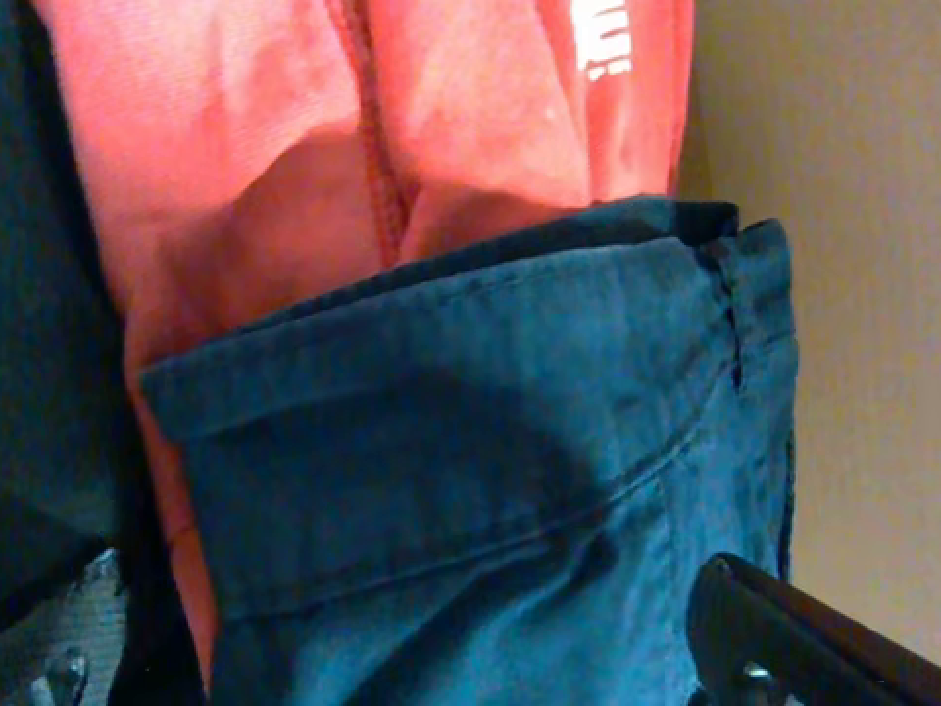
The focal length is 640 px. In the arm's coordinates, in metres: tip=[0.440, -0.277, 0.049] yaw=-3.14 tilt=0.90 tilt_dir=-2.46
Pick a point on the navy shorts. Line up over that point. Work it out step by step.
Navy shorts: at (512, 452)
Spot straight below the gripper: (406, 584)
Gap right in the picture ≈ 0.011 m
Gap up in the picture ≈ 0.019 m
Picture right, in the arm's axes = (cos(yaw), sin(yaw)) = (cos(-3.14), sin(-3.14)) = (-1.000, -0.002)
Picture up, in the arm's axes = (-sin(yaw), cos(yaw)) = (0.002, -1.000)
Move = gap right * picture right + gap up * picture up = 0.011 * (-1.000, -0.002) + 0.019 * (0.002, -1.000) = (-0.011, -0.019) m
New position = tip + move = (0.440, -0.277) + (-0.011, -0.019) = (0.429, -0.296) m
Length of the move = sqrt((-0.011)^2 + (-0.019)^2) = 0.022 m
Lined up before the move (within 0.02 m)? 0.022 >= 0.02, so no
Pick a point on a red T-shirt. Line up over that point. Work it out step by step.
Red T-shirt: at (377, 179)
Spot straight below the gripper: (406, 584)
Gap right in the picture ≈ 0.002 m
Gap up in the picture ≈ 0.065 m
Picture right, in the arm's axes = (cos(yaw), sin(yaw)) = (cos(-3.14), sin(-3.14)) = (-1.000, -0.002)
Picture up, in the arm's axes = (-sin(yaw), cos(yaw)) = (0.002, -1.000)
Move = gap right * picture right + gap up * picture up = 0.002 * (-1.000, -0.002) + 0.065 * (0.002, -1.000) = (-0.002, -0.065) m
New position = tip + move = (0.440, -0.277) + (-0.002, -0.065) = (0.438, -0.342) m
Length of the move = sqrt((-0.002)^2 + (-0.065)^2) = 0.065 m
Lined up before the move (within 0.02 m)? 0.065 >= 0.02, so no
